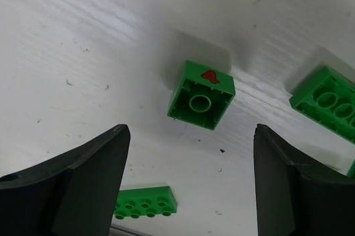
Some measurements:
Determine which is closer to the fingertips between the small green brick at (201, 94) and the flat green brick at (146, 202). Answer in a sentence.
Answer:
Of the small green brick at (201, 94) and the flat green brick at (146, 202), the one the claw is nearest to is the small green brick.
